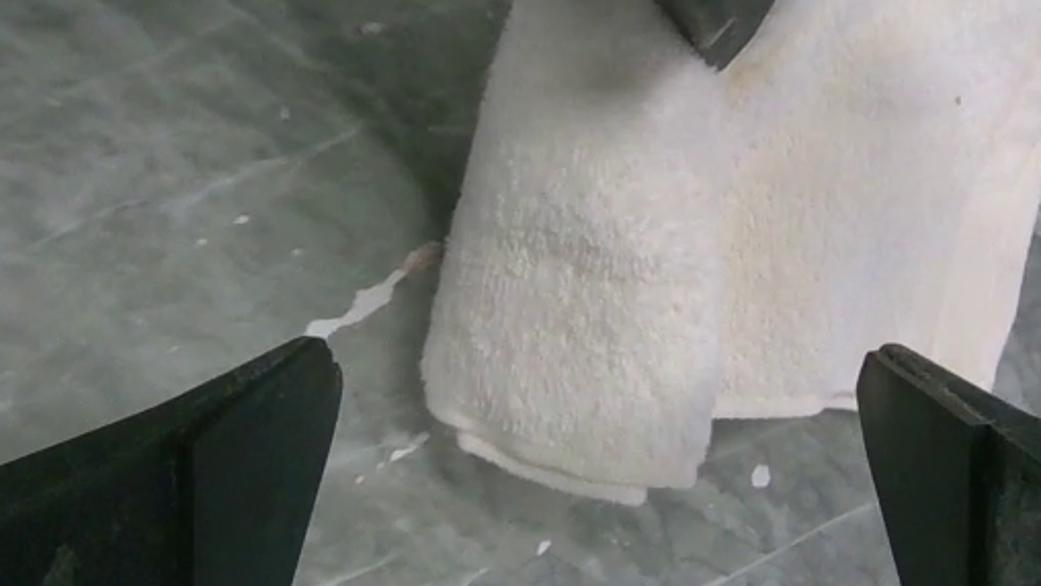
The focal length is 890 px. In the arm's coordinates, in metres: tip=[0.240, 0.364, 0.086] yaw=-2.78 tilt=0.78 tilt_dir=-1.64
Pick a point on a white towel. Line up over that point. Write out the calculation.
White towel: pixel (744, 222)
Spot straight below the gripper: (538, 319)
Gap right in the image ≈ 0.063 m
Gap up in the image ≈ 0.013 m
Image right, in the arm's axes = (cos(yaw), sin(yaw)) = (cos(-2.78), sin(-2.78)) = (-0.935, -0.354)
Image up, in the arm's axes = (-sin(yaw), cos(yaw)) = (0.354, -0.935)
Move = gap right * image right + gap up * image up = 0.063 * (-0.935, -0.354) + 0.013 * (0.354, -0.935) = (-0.054, -0.034) m
Goal = tip + move = (0.240, 0.364) + (-0.054, -0.034) = (0.186, 0.330) m
Length of the move = sqrt((-0.054)^2 + (-0.034)^2) = 0.064 m
Lined up to begin with (within 0.02 m)? 0.064 >= 0.02, so no
